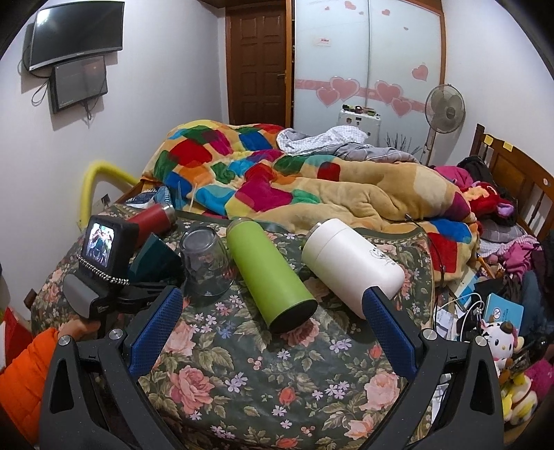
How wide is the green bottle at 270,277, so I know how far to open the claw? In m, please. 0.060 m
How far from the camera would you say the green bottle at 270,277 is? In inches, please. 9.7 in
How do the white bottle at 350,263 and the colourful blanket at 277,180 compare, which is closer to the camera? the white bottle
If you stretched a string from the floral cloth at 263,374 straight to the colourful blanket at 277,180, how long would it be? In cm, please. 60.6 cm
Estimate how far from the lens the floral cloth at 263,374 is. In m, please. 0.208 m
